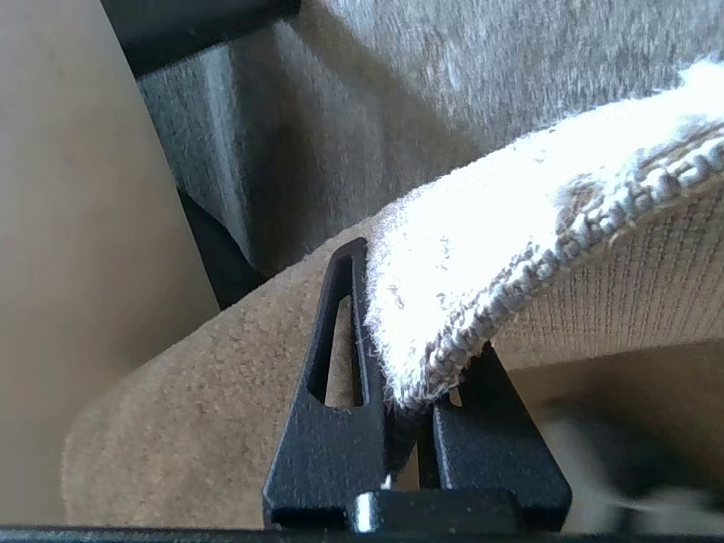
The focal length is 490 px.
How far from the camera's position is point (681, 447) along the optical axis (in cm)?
31.4

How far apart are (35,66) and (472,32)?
0.220 metres

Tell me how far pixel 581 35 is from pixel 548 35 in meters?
0.017

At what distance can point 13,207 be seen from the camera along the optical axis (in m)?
0.214

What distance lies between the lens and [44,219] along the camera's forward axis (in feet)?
0.738

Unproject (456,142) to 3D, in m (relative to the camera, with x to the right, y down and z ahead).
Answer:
(0.061, -0.084, 0.316)

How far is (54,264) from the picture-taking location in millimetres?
234

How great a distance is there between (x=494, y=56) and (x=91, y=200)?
0.747 ft

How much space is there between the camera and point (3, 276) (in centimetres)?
22.0

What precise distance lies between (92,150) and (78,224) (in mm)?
37

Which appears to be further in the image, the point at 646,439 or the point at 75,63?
the point at 646,439

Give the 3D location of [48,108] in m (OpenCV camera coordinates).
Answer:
(-0.143, -0.074, 0.216)

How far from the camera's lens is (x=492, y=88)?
0.280 meters

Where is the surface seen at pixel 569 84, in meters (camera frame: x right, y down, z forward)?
(0.104, -0.094, 0.244)

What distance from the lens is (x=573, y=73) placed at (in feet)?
0.790

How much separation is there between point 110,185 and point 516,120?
224mm

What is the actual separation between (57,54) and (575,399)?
379 millimetres

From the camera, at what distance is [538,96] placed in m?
0.260

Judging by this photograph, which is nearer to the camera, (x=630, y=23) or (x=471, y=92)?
(x=630, y=23)

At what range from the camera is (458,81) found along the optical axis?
0.967 feet
